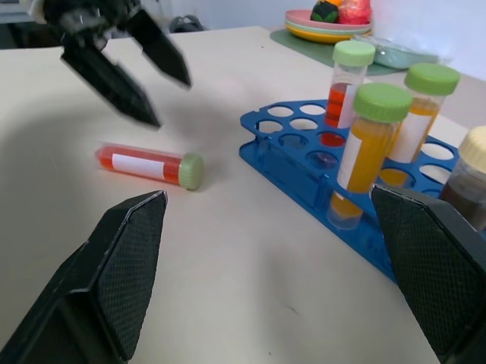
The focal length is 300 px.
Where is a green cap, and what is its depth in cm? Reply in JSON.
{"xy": [429, 79], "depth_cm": 21.4}
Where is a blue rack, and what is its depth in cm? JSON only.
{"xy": [289, 155], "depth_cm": 25.4}
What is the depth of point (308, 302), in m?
0.195
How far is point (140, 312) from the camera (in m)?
0.075
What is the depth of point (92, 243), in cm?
6.5
